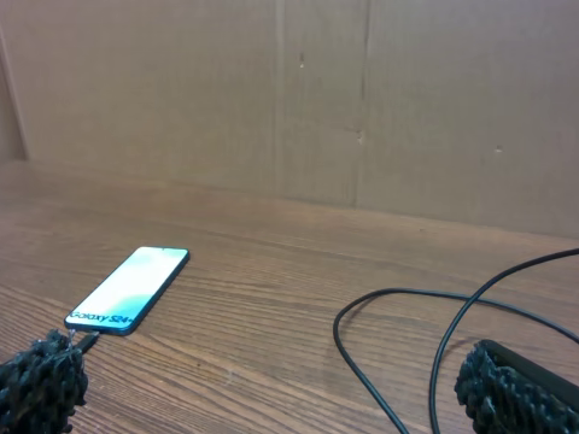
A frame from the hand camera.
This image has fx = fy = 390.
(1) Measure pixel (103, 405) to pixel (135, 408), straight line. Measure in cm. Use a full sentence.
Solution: A string stretched from pixel (103, 405) to pixel (135, 408) would measure 2.7 cm.
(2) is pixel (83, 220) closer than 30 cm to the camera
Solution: no
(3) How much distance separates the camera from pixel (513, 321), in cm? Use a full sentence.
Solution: The distance from the camera to pixel (513, 321) comes out to 38.6 cm.
